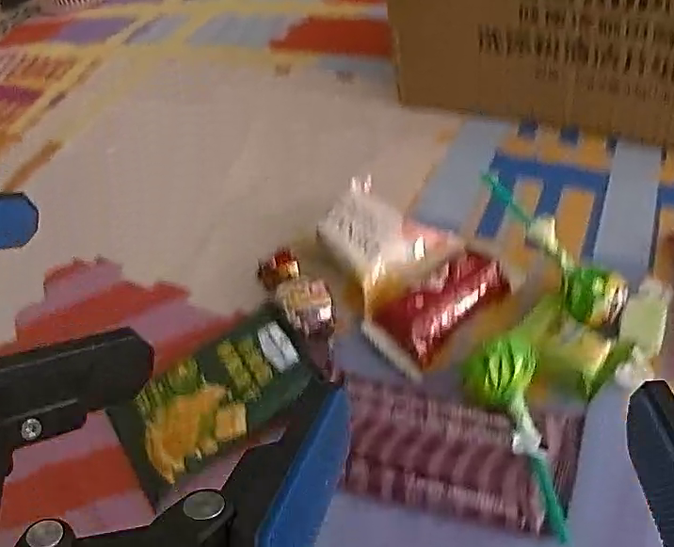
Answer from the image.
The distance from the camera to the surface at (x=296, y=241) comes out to 28 cm.
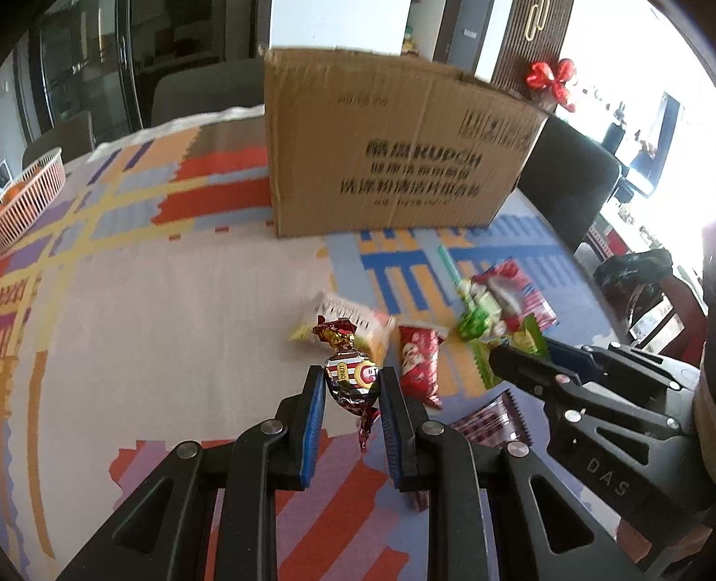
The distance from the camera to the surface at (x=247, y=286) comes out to 21 cm.
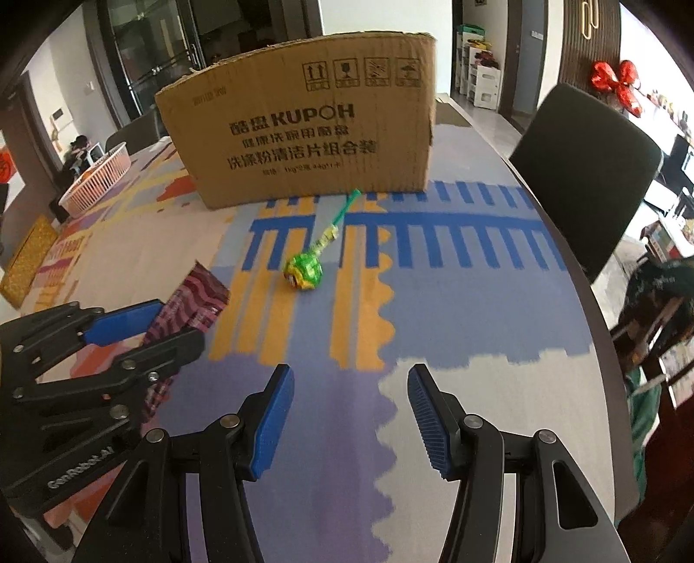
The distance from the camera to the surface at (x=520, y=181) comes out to 24 cm.
